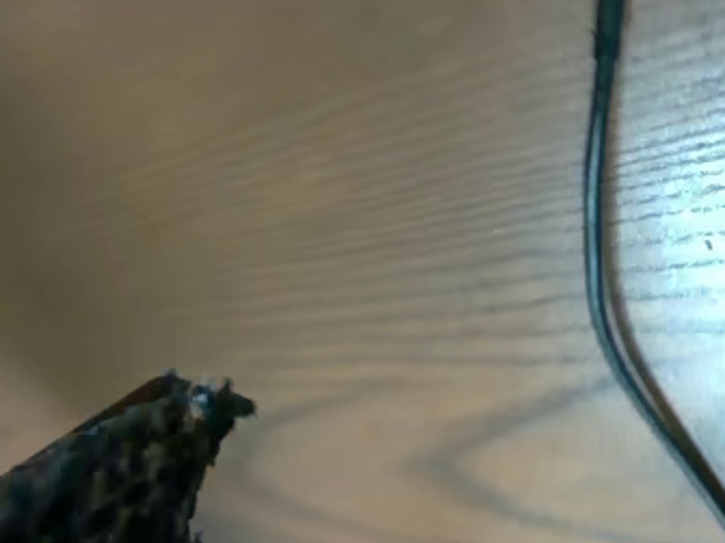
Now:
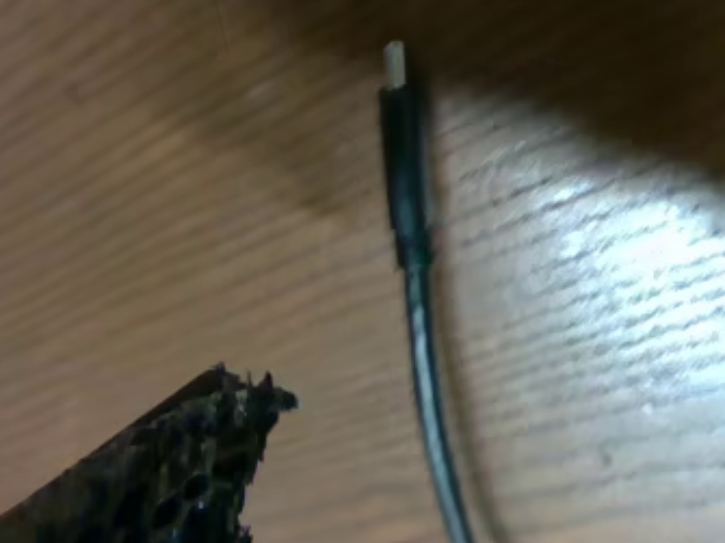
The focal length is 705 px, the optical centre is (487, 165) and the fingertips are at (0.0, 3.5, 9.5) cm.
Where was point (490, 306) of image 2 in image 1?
[644, 111]
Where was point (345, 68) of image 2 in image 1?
out of view
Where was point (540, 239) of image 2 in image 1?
[692, 63]
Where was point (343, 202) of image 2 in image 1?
[553, 21]
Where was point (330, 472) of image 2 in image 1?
[495, 234]
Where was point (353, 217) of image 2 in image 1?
[559, 31]
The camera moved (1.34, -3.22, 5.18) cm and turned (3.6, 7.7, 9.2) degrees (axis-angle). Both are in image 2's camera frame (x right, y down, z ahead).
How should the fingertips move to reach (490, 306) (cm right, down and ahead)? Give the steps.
Match in image 1: (644, 111)
Lens distortion: small
Corrected for the turn = (644, 111) rotated by (-3.6, -7.7, -9.2) degrees = (540, 140)
Disparity in y = 140 − 306 = -166 px
Pixels from centre = 140 − 165 = -25 px
Depth = (focal length × move down − pixels from centre × move ahead) ÷ disparity = (705 × (-3.22) − (-25) × 5.18) ÷ (-166) = (-2270.1 − (-129.5)) ÷ (-166) = -2140.6 ÷ (-166) = 12.9 cm
Right of the camera = (x − centre x) × depth ÷ focal length = (490 − 487) × 12.9 ÷ 705 = 0.1 cm
Down from the camera = (y − centre y) × depth ÷ focal length = (306 − 165) × 12.9 ÷ 705 = 2.6 cm
Offset = (right, down, depth) − fingertips = (0.1, 2.6, 12.9) − (0.0, 3.5, 9.5) = (0.1, -0.9, 3.4) cm
Would closing now pinch that exact spot? no
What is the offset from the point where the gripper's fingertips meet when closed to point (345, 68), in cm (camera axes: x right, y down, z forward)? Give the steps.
Match in image 1: out of view, so can't triangulate
Estimated depth ≈ 11.6 cm
Right of the camera = (x − centre x) × depth ÷ focal length = (345 − 487) × 11.6 ÷ 705 = -2.3 cm
Down from the camera = (y − centre y) × depth ÷ focal length = (68 − 165) × 11.6 ÷ 705 = -1.6 cm
Offset = (right, down, depth) − fingertips = (-2.3, -1.6, 11.6) − (0.0, 3.5, 9.5) = (-2.3, -5.1, 2.1) cm
Would closing now pinch that exact spot? no
